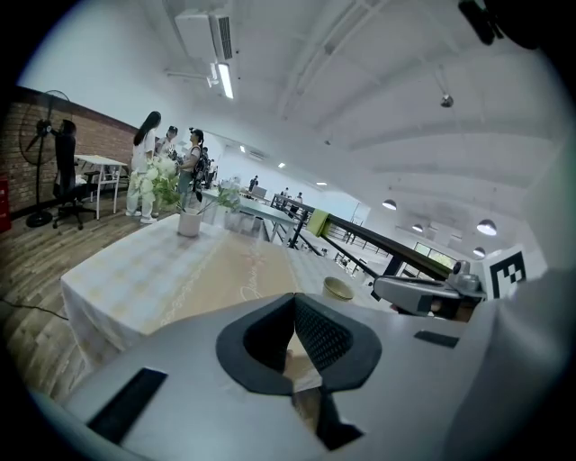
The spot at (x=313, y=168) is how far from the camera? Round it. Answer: The spot at (x=313, y=168) sits about 409 cm away.
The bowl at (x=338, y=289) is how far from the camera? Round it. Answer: The bowl at (x=338, y=289) sits about 45 cm away.
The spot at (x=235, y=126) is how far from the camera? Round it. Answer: The spot at (x=235, y=126) sits about 312 cm away.
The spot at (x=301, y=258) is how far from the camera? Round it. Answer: The spot at (x=301, y=258) sits about 69 cm away.
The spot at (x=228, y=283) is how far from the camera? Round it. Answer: The spot at (x=228, y=283) sits about 33 cm away.
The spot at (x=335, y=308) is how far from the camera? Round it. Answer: The spot at (x=335, y=308) sits about 8 cm away.
